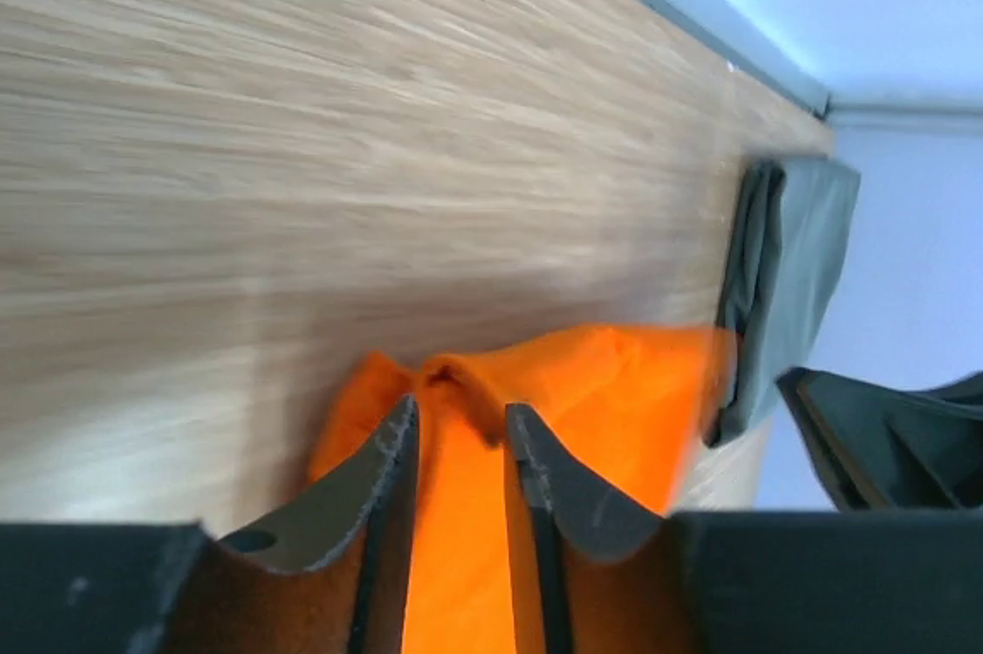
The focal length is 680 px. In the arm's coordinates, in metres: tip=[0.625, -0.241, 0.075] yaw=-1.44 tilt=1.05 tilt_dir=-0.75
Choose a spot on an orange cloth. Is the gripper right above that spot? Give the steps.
Orange cloth: pixel (624, 395)
Where the gripper would land: (309, 358)
Offset right in the image ~ 0.145 m
Offset up in the image ~ -0.052 m
Image right, in the arm's axes = (cos(yaw), sin(yaw)) = (cos(-1.44), sin(-1.44)) = (0.130, -0.991)
Image up, in the arm's axes = (-sin(yaw), cos(yaw)) = (0.991, 0.130)
Move = offset right * image right + offset up * image up = 0.145 * (0.130, -0.991) + (-0.052) * (0.991, 0.130) = (-0.033, -0.150) m
Target = tip + move = (0.625, -0.241) + (-0.033, -0.150) = (0.592, -0.391) m
Distance to move = sqrt((-0.033)**2 + (-0.150)**2) = 0.154 m
Lined up (within 0.02 m)? 0.154 >= 0.02, so no
